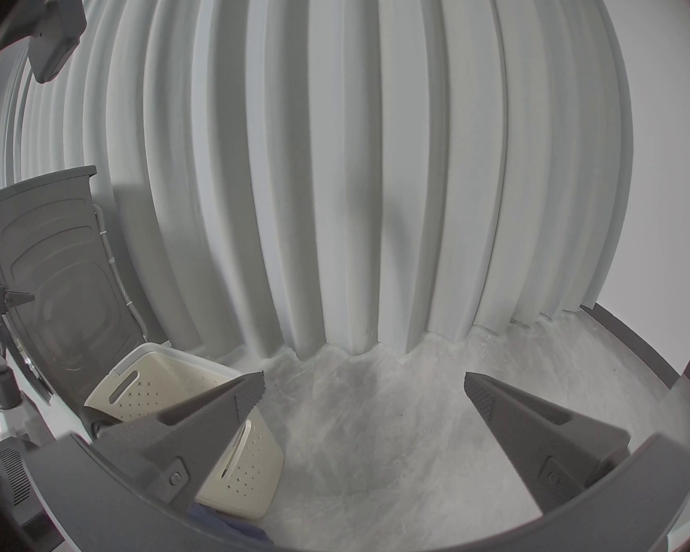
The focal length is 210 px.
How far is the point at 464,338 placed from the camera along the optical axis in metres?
0.86

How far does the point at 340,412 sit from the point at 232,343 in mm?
551

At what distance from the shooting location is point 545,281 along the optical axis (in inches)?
27.92

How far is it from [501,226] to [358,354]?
0.75 meters

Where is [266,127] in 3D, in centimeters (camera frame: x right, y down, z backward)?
(-20.7, -37.6, -45.9)

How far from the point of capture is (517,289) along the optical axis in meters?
0.71

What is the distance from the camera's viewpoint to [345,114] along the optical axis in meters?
0.46

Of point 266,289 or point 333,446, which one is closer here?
point 333,446

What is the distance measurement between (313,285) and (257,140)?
1.589 feet

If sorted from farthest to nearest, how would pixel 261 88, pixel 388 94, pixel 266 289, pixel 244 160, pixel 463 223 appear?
pixel 266 289 > pixel 463 223 > pixel 244 160 > pixel 388 94 > pixel 261 88

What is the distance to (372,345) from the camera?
0.86 meters

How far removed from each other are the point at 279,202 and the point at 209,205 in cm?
24.1

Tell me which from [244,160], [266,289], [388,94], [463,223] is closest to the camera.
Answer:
[388,94]

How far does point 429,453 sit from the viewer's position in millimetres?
471

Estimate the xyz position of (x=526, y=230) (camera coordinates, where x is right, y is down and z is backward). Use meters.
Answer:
(0.658, -0.161, -0.610)

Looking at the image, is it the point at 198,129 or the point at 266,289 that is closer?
the point at 198,129

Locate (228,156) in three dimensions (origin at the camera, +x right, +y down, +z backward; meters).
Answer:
(-0.336, -0.334, -0.517)

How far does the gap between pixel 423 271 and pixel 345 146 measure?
446 mm

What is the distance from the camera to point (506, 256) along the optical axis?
0.69m

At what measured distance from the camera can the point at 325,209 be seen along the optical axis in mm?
615

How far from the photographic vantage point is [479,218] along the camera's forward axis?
59.8 cm

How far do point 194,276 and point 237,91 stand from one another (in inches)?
24.40

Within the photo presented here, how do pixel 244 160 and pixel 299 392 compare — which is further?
pixel 299 392
